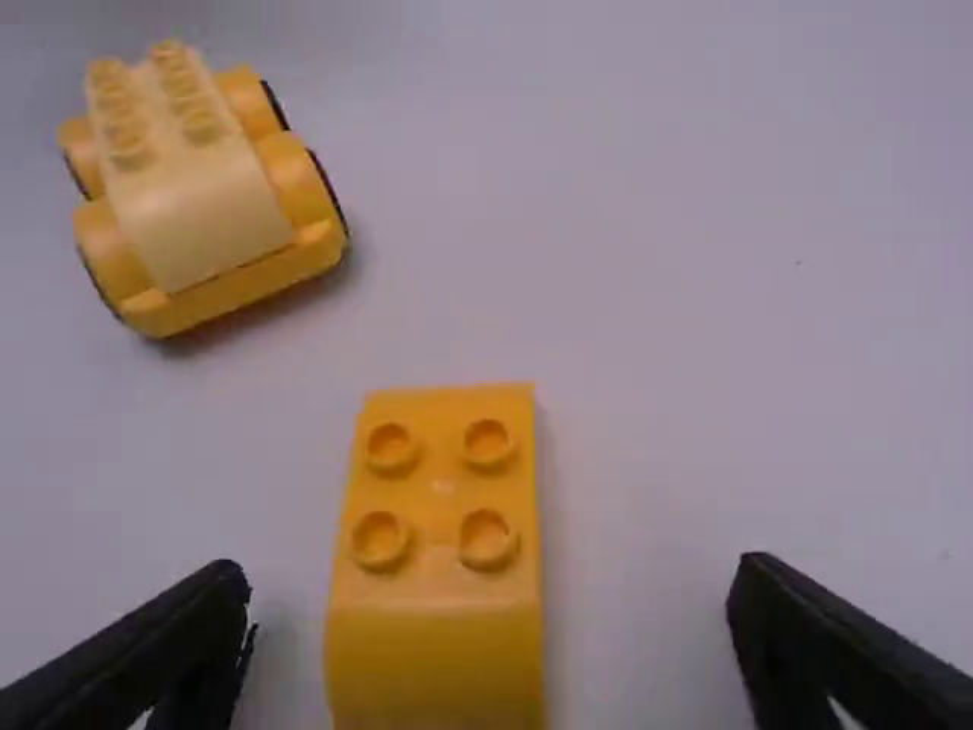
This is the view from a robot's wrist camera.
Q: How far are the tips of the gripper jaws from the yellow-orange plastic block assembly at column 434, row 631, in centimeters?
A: ~1.5cm
